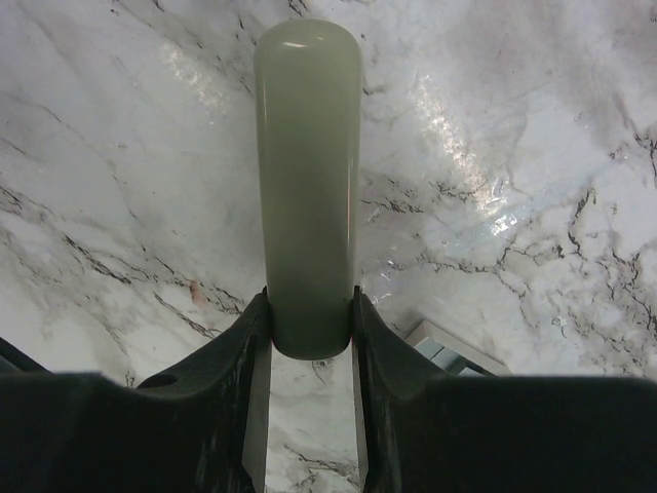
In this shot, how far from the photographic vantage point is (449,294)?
6.87 inches

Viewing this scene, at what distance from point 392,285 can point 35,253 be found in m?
0.148

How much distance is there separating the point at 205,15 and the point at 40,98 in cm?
6.4

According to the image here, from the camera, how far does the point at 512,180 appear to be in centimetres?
15.0

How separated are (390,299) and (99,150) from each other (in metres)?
0.127

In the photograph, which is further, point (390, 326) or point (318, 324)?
point (390, 326)

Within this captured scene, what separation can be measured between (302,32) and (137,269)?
12.1cm

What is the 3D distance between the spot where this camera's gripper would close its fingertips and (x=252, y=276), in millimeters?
35

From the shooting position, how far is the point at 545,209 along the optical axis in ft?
0.512

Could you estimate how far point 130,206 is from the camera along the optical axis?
154 mm

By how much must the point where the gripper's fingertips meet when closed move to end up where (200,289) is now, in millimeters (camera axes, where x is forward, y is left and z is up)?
(23, 50, 2)

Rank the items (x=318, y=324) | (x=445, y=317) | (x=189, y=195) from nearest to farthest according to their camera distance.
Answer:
1. (x=318, y=324)
2. (x=189, y=195)
3. (x=445, y=317)

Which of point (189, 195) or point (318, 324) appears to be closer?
point (318, 324)

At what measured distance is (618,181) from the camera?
0.151 meters

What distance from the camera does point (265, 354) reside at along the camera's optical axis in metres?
0.089

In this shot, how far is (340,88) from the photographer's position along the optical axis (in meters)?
0.095

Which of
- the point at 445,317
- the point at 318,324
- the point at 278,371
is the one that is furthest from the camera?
the point at 445,317

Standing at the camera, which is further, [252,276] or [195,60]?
[252,276]

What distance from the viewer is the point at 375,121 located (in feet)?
0.459

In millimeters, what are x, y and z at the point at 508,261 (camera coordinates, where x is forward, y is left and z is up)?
(167, -74, -5)

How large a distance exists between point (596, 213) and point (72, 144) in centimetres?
19.9

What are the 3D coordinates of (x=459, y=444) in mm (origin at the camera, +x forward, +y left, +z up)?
(32, -10, -16)

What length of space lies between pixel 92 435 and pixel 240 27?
127 mm

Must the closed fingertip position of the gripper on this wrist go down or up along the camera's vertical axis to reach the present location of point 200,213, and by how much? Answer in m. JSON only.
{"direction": "up", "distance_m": 0.033}

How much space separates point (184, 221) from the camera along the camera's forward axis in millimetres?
157

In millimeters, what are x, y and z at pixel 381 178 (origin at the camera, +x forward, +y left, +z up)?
(150, -19, 26)

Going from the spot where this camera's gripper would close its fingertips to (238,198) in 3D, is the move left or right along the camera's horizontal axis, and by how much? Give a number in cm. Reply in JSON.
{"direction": "left", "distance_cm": 2.9}
